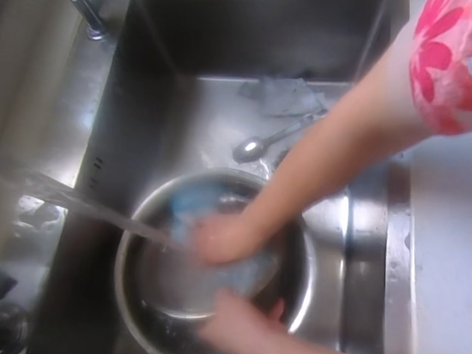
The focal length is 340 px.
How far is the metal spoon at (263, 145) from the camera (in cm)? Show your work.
Edges: (232, 157), (325, 113)
Real span across the line of sight ≈ 18.4 cm
Span in pixels = √((325 - 232)² + (157 - 113)²) = 103 px
Distance from the camera = focal length · real span / span in pixels = 340 · 18.4 / 103 = 60.7 cm
